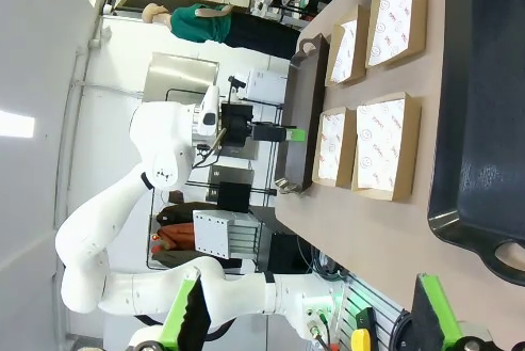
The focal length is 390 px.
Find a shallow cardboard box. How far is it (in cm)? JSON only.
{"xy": [338, 181], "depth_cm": 68.9}
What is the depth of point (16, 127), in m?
2.44
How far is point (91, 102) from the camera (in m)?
3.94
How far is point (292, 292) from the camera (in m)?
0.99
